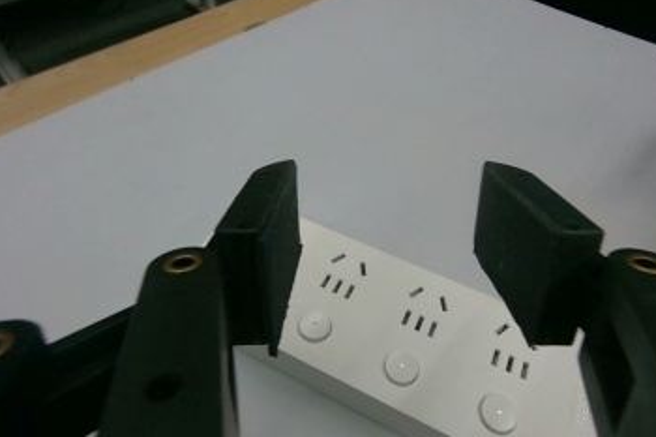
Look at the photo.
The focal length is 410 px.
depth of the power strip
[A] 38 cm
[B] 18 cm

B

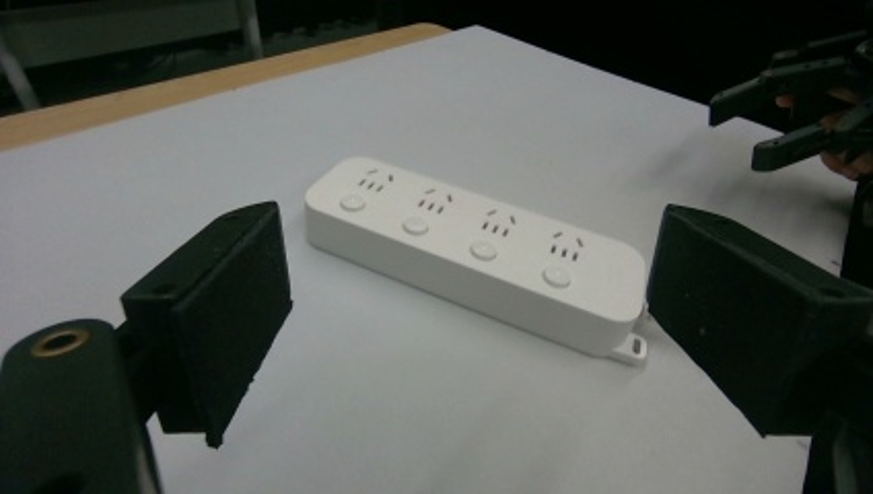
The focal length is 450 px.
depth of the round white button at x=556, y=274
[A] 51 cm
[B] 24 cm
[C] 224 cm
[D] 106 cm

B

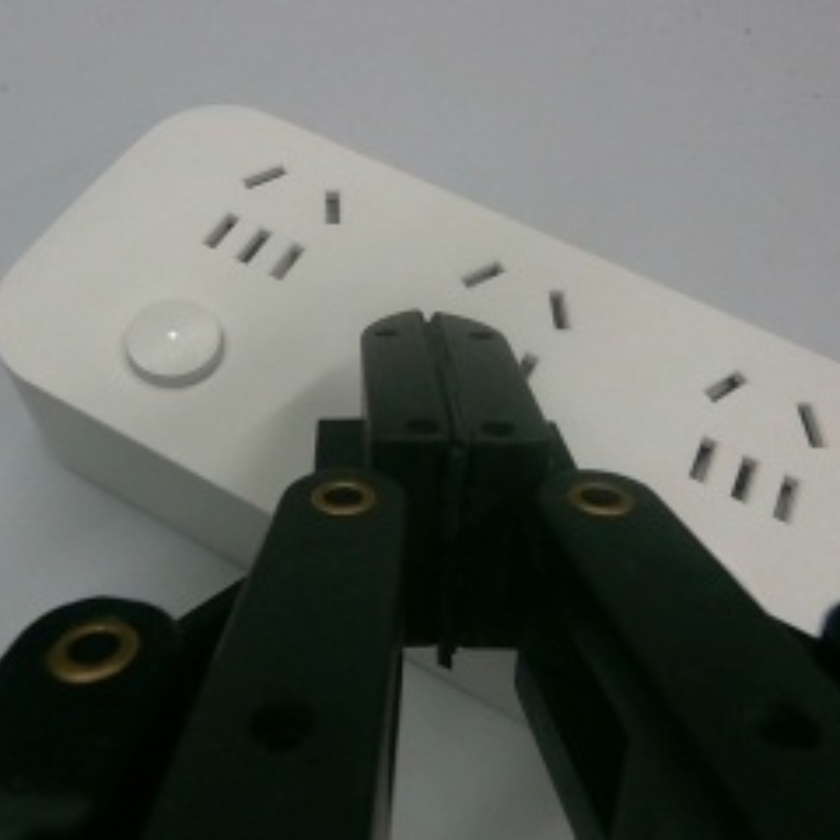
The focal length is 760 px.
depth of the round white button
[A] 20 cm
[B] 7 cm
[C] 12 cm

C

